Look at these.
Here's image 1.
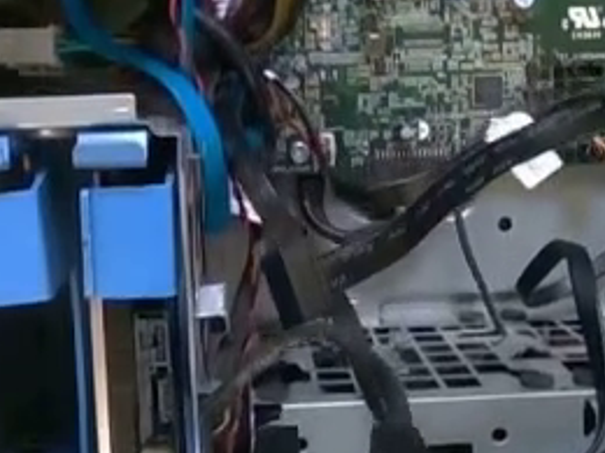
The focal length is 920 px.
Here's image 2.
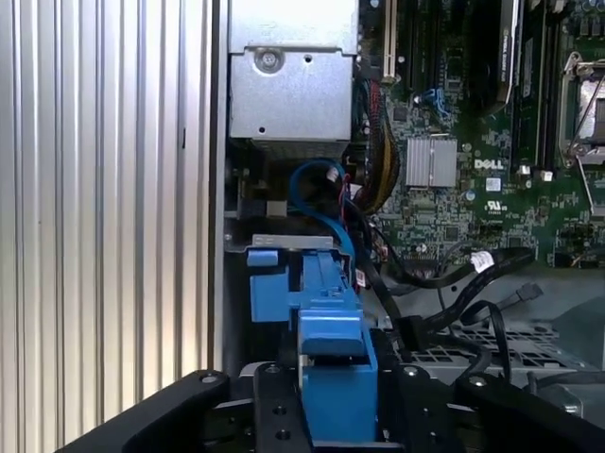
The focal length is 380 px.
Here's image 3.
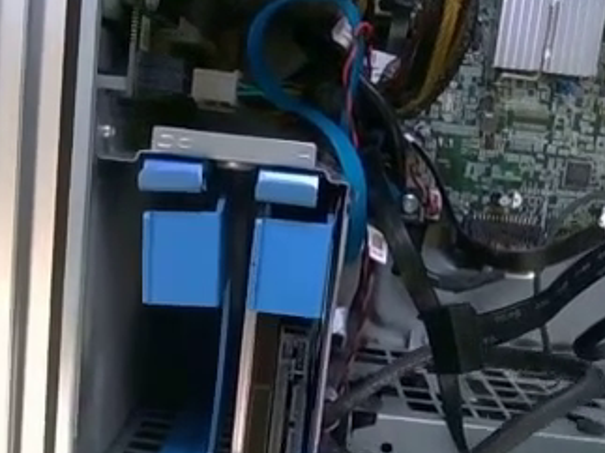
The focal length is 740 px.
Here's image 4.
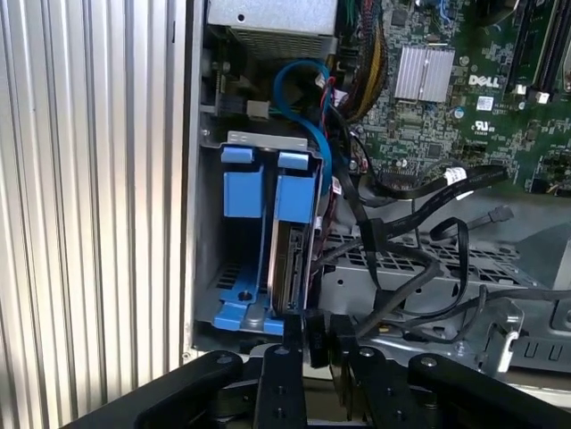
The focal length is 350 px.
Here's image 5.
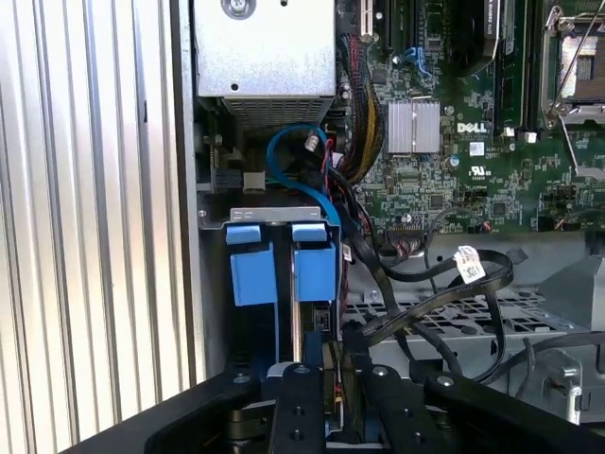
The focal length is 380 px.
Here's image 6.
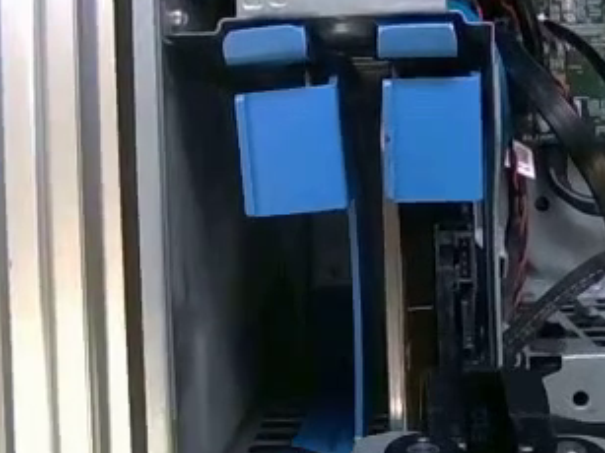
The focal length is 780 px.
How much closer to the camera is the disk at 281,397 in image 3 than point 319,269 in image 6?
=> 0.095 m.
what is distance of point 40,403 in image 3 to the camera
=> Approx. 0.374 m.
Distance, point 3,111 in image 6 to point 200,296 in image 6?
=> Approx. 0.181 m.
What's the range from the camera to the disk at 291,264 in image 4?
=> Approx. 0.218 m.
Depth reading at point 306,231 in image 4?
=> Approx. 0.212 m.
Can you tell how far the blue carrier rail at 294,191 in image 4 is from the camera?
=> Approx. 0.200 m.
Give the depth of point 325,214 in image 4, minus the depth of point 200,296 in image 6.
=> 0.079 m.
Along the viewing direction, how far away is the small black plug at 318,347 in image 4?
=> Approx. 0.142 m.
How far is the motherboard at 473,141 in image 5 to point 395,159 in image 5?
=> Approx. 0.071 m.
